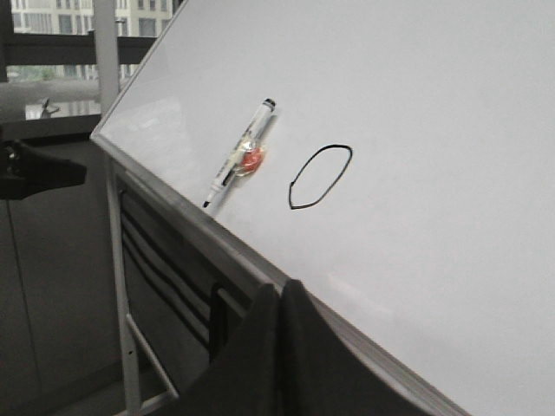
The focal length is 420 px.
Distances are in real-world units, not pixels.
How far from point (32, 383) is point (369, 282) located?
116.7 cm

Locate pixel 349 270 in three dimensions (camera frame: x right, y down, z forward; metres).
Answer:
(0.053, 0.056, 0.333)

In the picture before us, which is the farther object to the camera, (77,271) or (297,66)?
(77,271)

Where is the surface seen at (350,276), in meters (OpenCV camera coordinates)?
(0.054, 0.060, 0.330)

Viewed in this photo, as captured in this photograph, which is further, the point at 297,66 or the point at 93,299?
the point at 93,299

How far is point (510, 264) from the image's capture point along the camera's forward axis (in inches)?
10.32

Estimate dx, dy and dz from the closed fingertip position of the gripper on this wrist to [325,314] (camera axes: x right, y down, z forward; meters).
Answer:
(0.034, 0.057, 0.211)

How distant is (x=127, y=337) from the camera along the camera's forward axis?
3.450 feet

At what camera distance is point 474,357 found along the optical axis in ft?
0.83

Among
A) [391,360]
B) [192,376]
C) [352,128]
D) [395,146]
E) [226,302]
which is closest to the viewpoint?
[391,360]

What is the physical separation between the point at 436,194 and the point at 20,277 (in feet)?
3.39

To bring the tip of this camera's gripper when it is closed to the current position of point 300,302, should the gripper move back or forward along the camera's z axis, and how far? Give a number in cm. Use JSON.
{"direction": "back", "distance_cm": 1.8}

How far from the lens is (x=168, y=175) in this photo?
575mm

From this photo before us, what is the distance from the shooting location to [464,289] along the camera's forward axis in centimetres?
27.3

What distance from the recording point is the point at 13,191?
40.5 cm

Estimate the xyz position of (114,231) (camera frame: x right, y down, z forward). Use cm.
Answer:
(-35.8, 7.0, 91.4)

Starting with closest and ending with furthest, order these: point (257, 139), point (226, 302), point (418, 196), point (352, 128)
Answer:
point (418, 196) < point (352, 128) < point (257, 139) < point (226, 302)

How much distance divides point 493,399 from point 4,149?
17.78 inches

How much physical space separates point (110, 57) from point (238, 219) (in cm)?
52.2

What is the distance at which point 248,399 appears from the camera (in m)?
0.06

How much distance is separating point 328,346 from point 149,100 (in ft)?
2.31

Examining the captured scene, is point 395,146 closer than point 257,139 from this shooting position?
Yes

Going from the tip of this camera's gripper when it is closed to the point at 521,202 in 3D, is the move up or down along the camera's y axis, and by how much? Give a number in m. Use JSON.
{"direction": "up", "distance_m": 0.030}

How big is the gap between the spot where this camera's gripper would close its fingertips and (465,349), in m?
0.19

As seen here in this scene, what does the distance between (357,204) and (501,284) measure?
0.417 ft

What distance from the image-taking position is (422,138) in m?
0.34

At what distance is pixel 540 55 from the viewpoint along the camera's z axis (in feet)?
1.01
